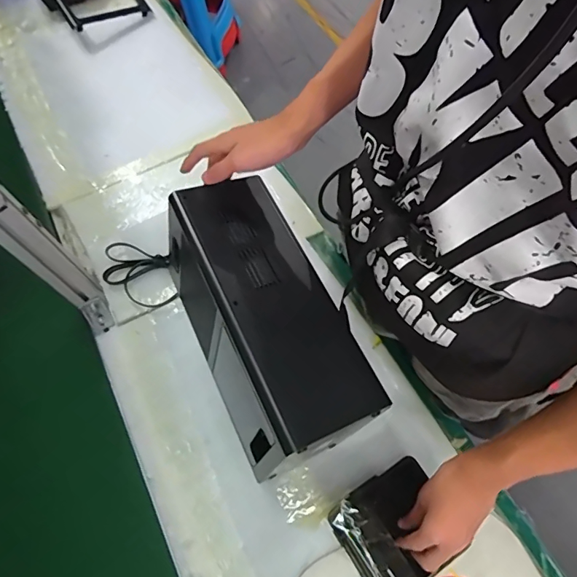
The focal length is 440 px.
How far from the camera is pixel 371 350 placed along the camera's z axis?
26.92 inches

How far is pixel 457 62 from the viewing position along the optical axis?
0.250 meters

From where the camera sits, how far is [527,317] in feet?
1.160

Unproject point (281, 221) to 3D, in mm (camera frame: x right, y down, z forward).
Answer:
(-9, -88, 570)

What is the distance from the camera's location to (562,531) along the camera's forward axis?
4.105 feet

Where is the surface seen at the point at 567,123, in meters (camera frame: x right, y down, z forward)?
(0.130, -0.077, 0.204)

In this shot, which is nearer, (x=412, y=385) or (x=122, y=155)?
(x=412, y=385)

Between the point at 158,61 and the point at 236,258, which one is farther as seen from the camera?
the point at 158,61

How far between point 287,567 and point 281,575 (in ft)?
0.036

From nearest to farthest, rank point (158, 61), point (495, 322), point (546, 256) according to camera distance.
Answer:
point (546, 256), point (495, 322), point (158, 61)

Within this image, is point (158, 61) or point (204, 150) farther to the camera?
point (158, 61)

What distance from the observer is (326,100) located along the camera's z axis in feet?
1.516

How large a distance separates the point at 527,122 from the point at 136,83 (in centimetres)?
99.7

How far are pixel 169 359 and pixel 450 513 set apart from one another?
449mm

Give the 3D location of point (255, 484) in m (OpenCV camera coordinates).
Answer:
(-0.046, 0.271, 0.605)

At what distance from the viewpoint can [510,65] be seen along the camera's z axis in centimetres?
22.2

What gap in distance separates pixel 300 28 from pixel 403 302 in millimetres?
2172

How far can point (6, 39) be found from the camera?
1.031 m

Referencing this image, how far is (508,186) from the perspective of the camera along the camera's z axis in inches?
10.51

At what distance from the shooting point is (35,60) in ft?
3.174

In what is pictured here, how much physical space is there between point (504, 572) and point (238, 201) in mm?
591

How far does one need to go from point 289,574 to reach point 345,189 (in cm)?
48.7

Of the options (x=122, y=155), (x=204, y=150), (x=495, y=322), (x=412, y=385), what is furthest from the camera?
(x=122, y=155)
